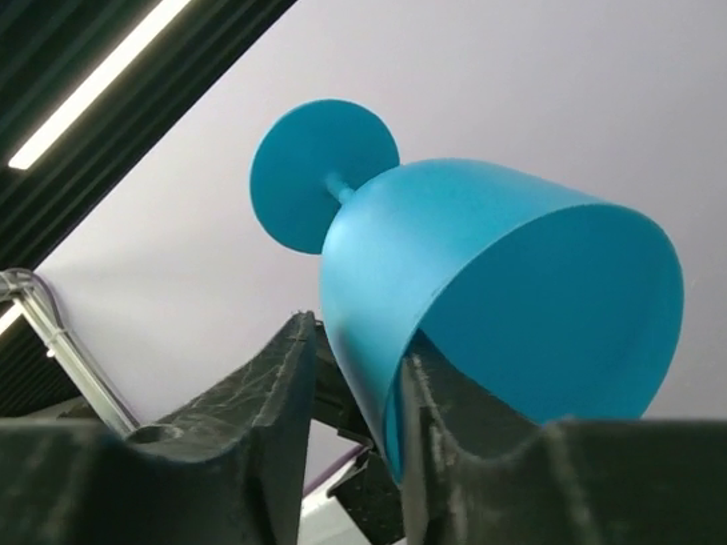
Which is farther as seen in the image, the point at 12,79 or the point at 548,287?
the point at 12,79

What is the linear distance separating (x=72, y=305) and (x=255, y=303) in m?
0.291

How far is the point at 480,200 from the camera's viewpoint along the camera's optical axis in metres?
0.139

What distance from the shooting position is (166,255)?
0.829 metres

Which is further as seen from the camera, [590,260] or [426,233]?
[590,260]

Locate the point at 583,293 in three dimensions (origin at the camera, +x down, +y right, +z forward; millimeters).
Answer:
(6, 66, 172)

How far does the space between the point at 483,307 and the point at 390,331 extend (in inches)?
2.29

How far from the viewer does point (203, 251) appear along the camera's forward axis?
81.8 cm

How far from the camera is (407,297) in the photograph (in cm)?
13.1

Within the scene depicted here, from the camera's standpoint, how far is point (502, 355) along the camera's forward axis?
0.179m

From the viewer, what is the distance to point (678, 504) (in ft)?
0.105

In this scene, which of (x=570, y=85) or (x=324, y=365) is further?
(x=570, y=85)

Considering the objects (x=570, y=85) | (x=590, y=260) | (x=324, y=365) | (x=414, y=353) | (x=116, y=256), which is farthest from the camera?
(x=116, y=256)

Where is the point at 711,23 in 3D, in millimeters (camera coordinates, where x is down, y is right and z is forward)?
(-301, 419, 685)

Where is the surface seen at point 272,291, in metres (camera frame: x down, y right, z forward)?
(0.026, -0.126, 0.802)

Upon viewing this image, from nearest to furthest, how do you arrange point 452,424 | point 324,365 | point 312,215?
1. point 452,424
2. point 312,215
3. point 324,365

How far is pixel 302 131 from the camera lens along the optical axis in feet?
0.841

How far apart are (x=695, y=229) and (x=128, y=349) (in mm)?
786

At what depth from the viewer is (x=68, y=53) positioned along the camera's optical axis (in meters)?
1.910

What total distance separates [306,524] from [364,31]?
60.7 centimetres

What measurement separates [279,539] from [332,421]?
34.7 centimetres

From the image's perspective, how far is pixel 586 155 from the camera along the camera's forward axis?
2.369ft

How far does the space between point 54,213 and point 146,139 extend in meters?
0.505
